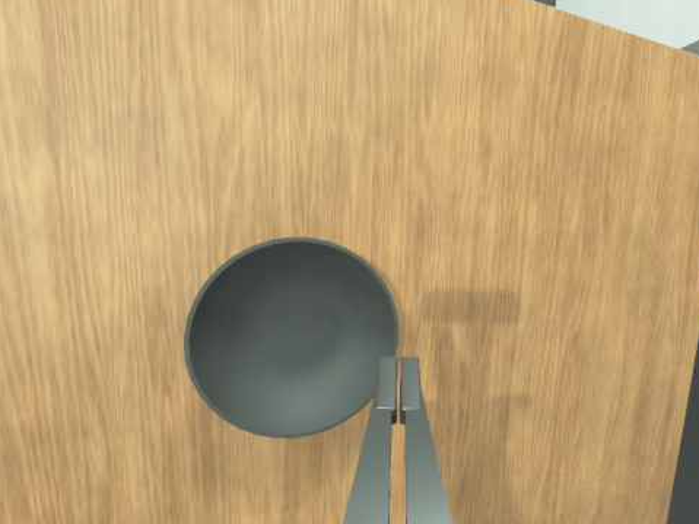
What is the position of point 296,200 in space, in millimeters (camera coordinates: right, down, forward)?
(-38, -45, 276)

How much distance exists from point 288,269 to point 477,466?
10.97 inches

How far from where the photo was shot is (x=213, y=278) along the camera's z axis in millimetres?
234

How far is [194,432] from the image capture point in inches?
10.70

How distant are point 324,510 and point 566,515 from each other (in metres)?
0.303

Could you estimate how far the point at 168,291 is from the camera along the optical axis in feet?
0.860

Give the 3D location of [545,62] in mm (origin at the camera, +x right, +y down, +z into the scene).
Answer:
(179, -181, 314)

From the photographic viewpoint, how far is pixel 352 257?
9.96 inches

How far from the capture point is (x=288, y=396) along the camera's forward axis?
27.3 centimetres

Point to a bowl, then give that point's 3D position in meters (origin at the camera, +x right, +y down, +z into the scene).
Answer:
(289, 337), at (-0.045, 0.060, 0.278)

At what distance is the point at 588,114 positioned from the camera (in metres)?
0.329

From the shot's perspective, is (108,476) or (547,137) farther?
(547,137)

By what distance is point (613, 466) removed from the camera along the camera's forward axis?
377mm

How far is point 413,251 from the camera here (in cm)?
29.9

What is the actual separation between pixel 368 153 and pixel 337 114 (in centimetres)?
3.6

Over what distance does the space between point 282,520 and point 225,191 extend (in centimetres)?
27.3
